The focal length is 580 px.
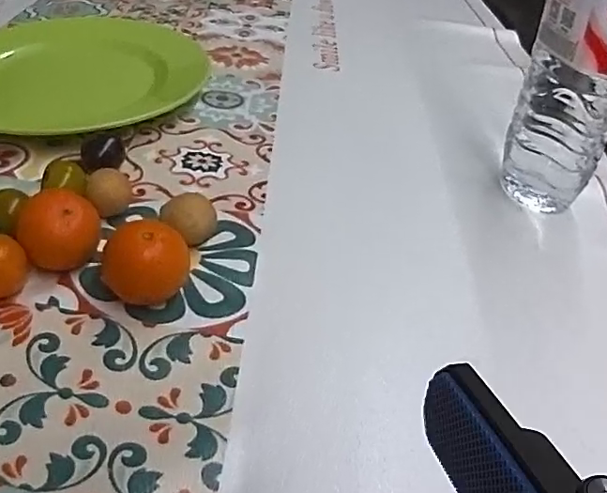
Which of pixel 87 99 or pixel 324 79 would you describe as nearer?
pixel 87 99

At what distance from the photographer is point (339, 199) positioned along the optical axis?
355 millimetres

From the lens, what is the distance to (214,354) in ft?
0.820

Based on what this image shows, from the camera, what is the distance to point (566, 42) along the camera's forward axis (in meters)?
0.312

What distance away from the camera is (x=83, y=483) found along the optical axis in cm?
18.9

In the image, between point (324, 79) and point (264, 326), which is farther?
point (324, 79)

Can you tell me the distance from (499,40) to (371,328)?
545mm

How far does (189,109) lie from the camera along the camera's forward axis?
0.414 meters

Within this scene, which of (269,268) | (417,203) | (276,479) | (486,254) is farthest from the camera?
(417,203)

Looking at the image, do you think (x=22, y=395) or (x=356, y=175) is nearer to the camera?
(x=22, y=395)

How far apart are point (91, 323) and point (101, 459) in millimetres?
72

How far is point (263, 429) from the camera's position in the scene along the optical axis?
0.225 metres

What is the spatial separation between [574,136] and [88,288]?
30.2 cm

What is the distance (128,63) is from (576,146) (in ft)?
1.153

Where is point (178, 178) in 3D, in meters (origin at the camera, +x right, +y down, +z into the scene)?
(-0.076, -0.041, 0.345)

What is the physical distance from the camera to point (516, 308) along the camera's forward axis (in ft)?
1.000

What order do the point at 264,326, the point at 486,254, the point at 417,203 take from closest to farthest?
the point at 264,326 → the point at 486,254 → the point at 417,203

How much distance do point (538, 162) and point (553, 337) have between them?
4.98 inches

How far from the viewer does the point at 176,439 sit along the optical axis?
0.213m

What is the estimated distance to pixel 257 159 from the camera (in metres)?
0.376

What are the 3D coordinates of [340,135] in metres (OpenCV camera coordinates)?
(0.028, -0.080, 0.418)

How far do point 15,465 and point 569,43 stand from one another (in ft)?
1.175

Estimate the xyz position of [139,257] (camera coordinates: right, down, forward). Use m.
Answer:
(-0.071, 0.005, 0.245)
